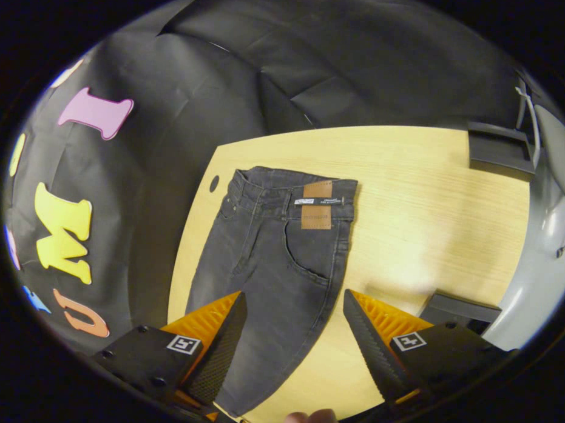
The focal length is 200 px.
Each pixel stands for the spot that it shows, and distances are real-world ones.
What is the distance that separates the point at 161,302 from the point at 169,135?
0.720m

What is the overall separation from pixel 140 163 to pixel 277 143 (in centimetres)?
45.5

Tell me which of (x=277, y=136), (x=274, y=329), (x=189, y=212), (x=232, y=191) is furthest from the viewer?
(x=189, y=212)

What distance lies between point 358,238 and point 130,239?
2.181 ft

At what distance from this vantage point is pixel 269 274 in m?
0.270

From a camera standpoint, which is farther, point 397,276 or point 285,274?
point 285,274

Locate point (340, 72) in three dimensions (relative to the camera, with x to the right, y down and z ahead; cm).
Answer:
(20.6, -59.5, 51.7)

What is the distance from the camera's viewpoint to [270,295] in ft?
0.842

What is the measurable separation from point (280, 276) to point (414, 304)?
0.178 meters

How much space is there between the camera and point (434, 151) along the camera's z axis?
151mm

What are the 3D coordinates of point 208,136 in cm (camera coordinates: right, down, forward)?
(-26.8, -30.4, 61.0)

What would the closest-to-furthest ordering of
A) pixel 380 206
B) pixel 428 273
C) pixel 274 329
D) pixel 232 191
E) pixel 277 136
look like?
pixel 428 273 < pixel 380 206 < pixel 274 329 < pixel 277 136 < pixel 232 191

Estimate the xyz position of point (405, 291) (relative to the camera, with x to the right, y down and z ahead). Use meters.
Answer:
(0.118, 0.087, 0.144)

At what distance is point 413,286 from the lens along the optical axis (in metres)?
0.140

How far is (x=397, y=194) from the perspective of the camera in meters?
0.176

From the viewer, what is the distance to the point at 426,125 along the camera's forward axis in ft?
2.005

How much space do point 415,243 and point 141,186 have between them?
68.4 cm

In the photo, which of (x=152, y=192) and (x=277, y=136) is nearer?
(x=277, y=136)

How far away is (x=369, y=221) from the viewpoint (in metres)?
0.191

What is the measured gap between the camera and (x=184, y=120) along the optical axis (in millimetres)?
531

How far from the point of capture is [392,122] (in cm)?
68.1

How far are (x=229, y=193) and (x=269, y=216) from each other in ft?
0.536

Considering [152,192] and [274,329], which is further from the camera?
[152,192]
